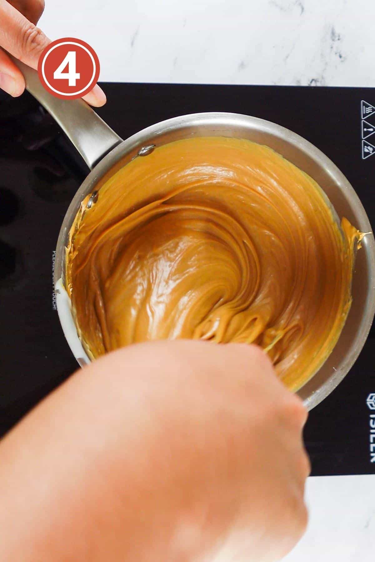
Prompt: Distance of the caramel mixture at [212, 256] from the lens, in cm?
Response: 41.4cm.

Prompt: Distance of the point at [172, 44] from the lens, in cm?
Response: 42.0cm.

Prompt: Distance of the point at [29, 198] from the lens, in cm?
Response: 40.3cm.

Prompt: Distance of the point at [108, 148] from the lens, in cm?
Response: 36.4cm.

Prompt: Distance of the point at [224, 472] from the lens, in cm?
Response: 23.9cm.

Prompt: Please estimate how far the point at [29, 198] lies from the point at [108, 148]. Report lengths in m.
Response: 0.066m.

